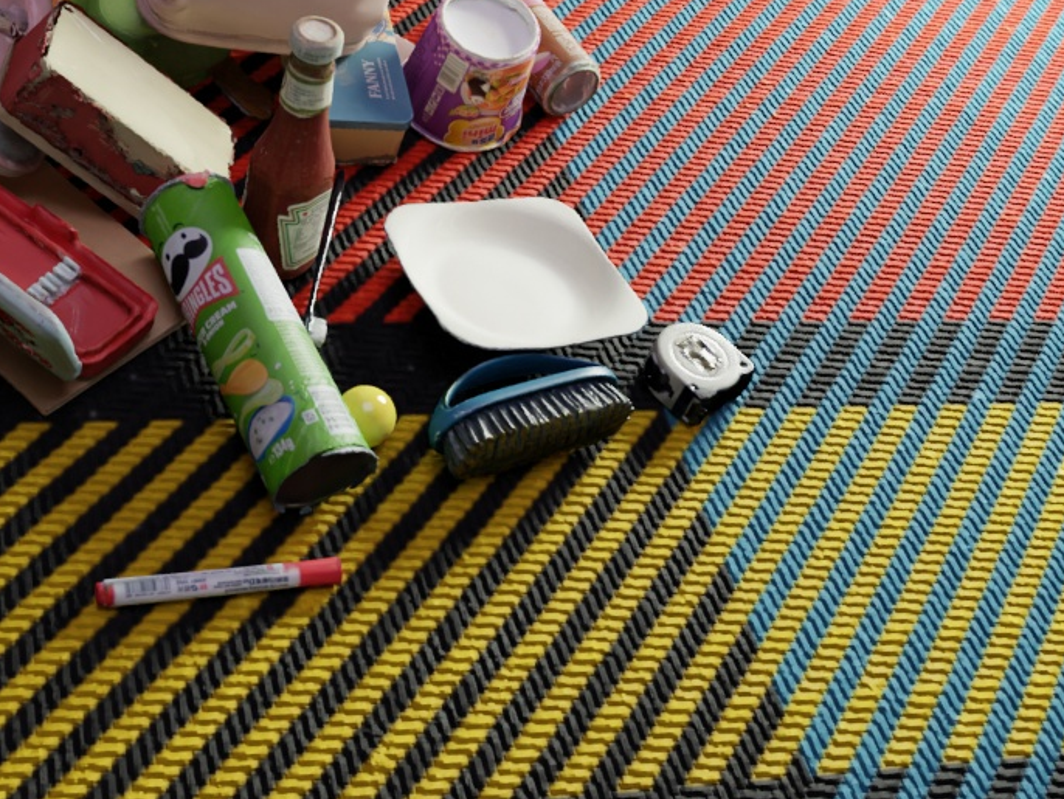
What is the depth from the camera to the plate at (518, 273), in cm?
102.5
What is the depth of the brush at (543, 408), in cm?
94.0
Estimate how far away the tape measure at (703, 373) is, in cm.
100.7
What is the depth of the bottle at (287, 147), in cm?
96.3
